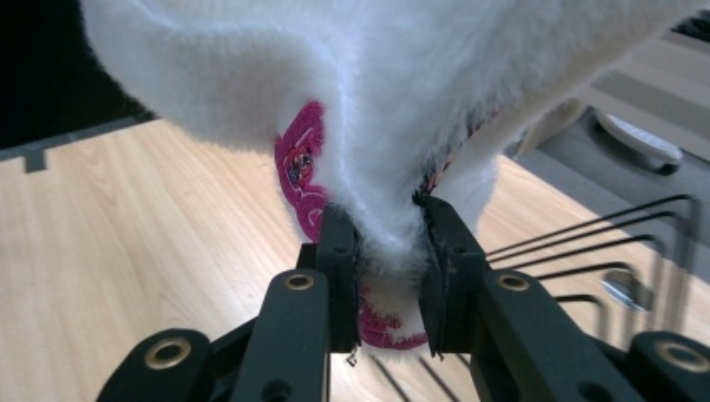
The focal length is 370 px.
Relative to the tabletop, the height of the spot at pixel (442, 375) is zero centimetres.
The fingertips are twenty-three centimetres off the tabletop.
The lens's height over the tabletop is thirty-one centimetres.
